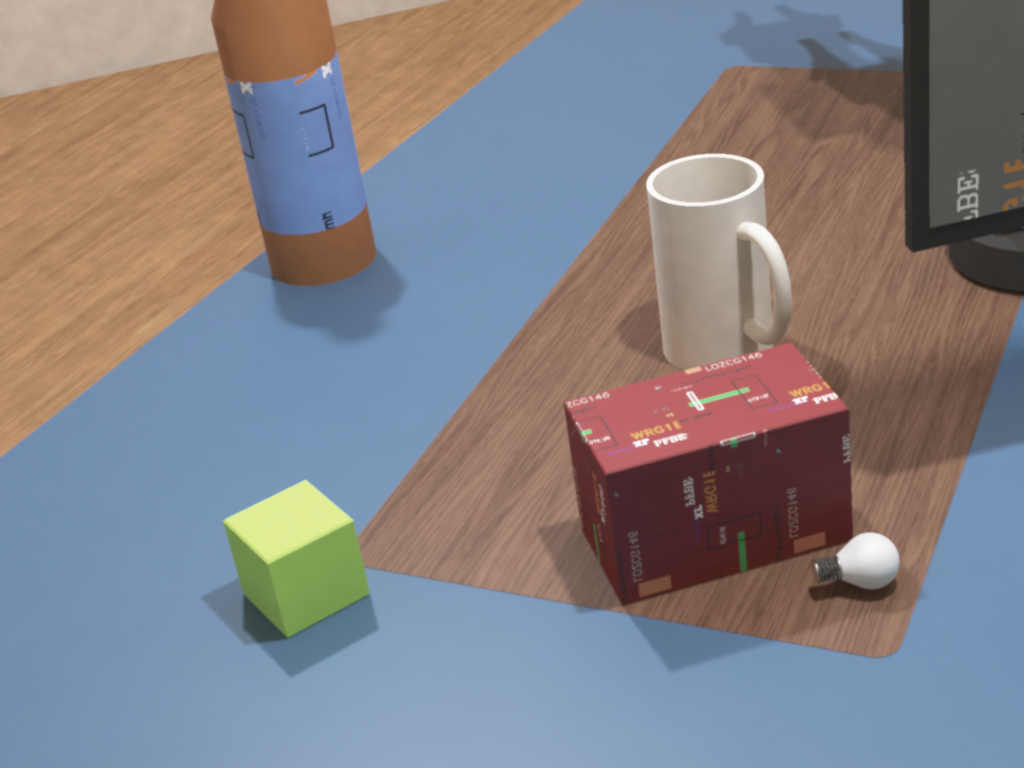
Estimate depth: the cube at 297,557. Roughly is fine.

about 816 millimeters

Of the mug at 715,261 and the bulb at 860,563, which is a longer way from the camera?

the mug

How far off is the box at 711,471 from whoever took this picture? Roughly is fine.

about 792 millimeters

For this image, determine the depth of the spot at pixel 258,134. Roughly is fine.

about 1097 millimeters

